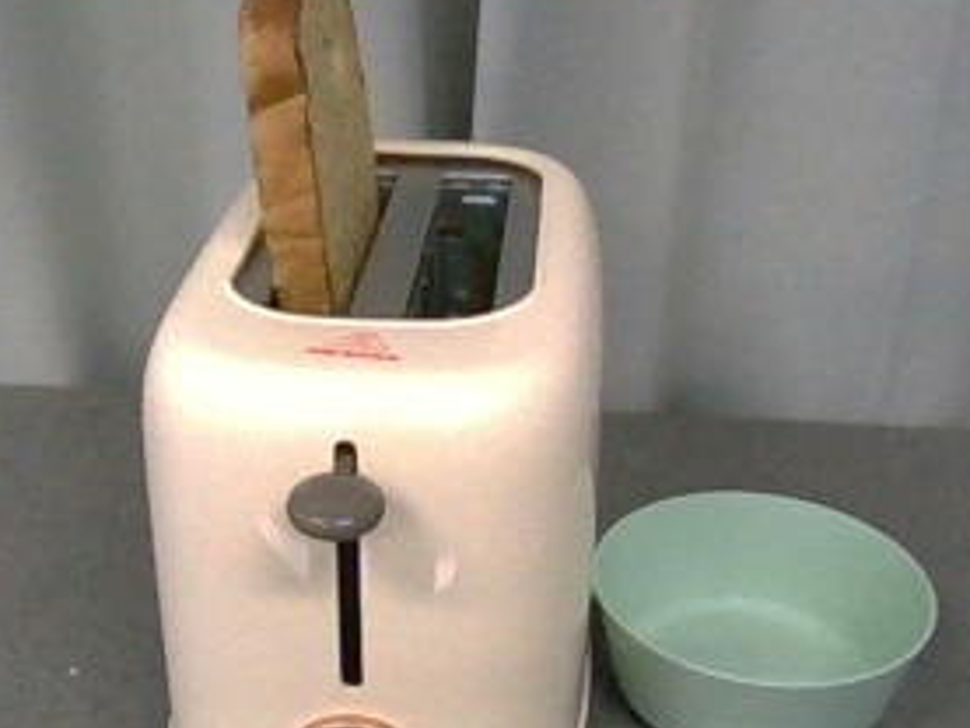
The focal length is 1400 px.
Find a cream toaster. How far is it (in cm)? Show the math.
Location: (379, 547)
Endpoints: (148, 491), (593, 491)
Span in pixels = 593 − 148 = 445 px
Actual span ≈ 12.1 cm
Depth = focal length × actual span ÷ span in pixels = 1400 × 12.1 ÷ 445 = 38.1 cm
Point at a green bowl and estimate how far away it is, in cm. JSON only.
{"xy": [761, 621], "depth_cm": 54.7}
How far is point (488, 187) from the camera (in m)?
0.521
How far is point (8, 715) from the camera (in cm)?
49.3
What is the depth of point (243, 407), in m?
0.355
